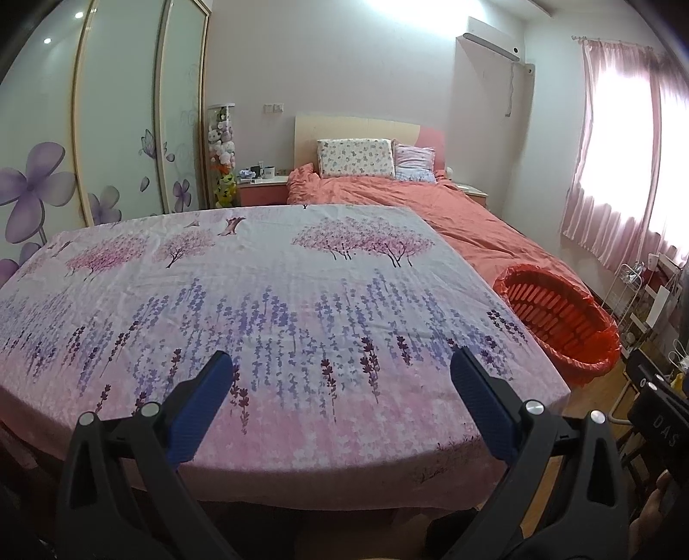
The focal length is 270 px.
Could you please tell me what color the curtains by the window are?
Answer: The curtains are pink.
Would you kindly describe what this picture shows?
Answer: A gripper is in front of a large surface covered with a flower-and-tree patterned cloth, in a bedroom with a bed, a wardrobe with floral doors and a bright window.
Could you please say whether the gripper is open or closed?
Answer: The gripper is open.
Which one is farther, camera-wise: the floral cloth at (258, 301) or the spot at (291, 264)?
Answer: the spot at (291, 264)
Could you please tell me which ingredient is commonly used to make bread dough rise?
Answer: Yeast
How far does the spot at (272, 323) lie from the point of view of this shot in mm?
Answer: 276 millimetres
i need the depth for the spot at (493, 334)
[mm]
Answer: 277 millimetres
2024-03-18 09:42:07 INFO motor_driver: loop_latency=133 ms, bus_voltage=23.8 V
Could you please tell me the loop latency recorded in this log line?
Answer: The loop latency recorded is 133 ms.
